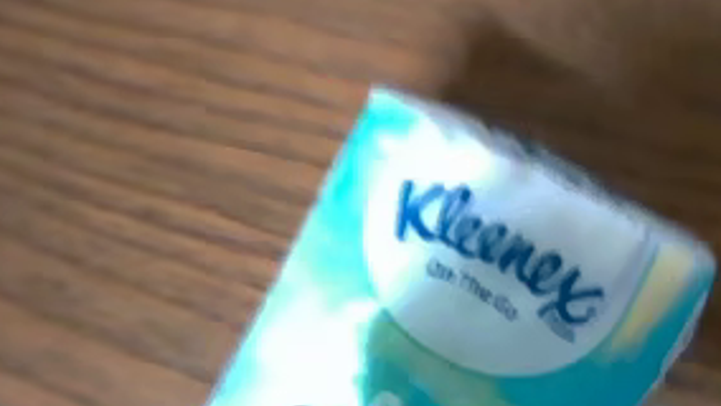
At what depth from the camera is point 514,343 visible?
0.101m

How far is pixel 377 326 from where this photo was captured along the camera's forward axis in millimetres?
108

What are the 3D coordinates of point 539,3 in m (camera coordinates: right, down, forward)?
(0.029, -0.033, 0.131)

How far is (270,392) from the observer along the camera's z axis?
11.4 cm

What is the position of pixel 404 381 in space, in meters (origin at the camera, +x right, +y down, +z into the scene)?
(0.006, 0.023, 0.106)

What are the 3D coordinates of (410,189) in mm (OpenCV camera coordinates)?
(7, -2, 108)

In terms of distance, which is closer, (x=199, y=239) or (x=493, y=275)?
(x=493, y=275)

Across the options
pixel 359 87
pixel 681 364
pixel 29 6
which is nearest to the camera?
pixel 681 364

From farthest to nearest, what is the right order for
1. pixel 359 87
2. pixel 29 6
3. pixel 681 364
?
pixel 29 6 → pixel 359 87 → pixel 681 364

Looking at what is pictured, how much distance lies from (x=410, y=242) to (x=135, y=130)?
7.3 cm

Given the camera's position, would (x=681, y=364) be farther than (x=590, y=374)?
Yes

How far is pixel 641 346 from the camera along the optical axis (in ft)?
0.323

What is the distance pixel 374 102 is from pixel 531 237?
29 mm

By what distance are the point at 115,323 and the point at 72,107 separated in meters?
0.041

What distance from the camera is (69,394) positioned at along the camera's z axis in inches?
6.46

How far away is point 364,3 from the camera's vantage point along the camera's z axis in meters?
0.144

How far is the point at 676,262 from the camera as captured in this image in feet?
0.323

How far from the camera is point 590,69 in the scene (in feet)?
0.419

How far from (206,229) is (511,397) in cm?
7.2

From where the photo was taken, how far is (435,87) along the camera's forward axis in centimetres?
13.8

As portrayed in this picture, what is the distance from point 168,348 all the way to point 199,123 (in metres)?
0.041
